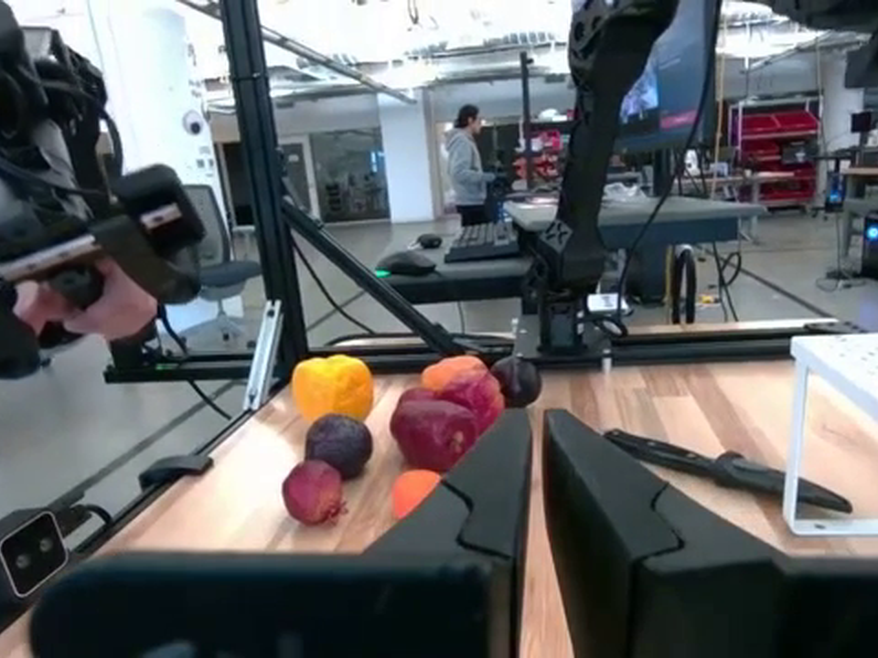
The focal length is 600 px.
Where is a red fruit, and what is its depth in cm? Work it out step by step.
Pixel: (315, 503)
Opposite edges: (308, 460), (316, 524)
Size in pixels = sqrt((316 - 308)^2 + (524 - 460)^2) = 64 px
Physical size ≈ 4.8 cm
Distance = focal length * physical size / size in pixels = 600 * 4.8 / 64 = 45.0 cm
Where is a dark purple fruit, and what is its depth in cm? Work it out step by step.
Pixel: (339, 439)
Opposite edges: (309, 428), (368, 458)
Size in pixels = sqrt((368 - 309)^2 + (458 - 428)^2) = 66 px
Physical size ≈ 5.6 cm
Distance = focal length * physical size / size in pixels = 600 * 5.6 / 66 = 50.9 cm
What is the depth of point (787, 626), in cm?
3.7
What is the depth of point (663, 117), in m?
1.07
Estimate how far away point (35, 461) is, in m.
2.47
